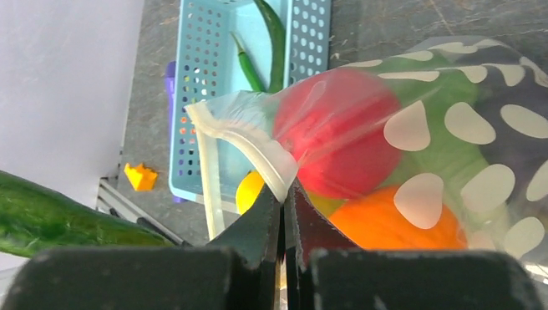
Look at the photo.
Measured from the camera, the spot at 7,63 sits behind the spot at 312,33 by 278 mm.
The spot at 312,33 lies at a distance from the spot at 210,288 of about 399 mm.
The picture puts the spot at 240,235 at a depth of 87 mm.
Relative to the camera, the spot at 125,270 sits at a depth of 34 mm.
Of the spot at 196,225 and the spot at 28,140, the one farther from the camera is the spot at 28,140.
The spot at 210,288 has a depth from the camera of 33 mm.
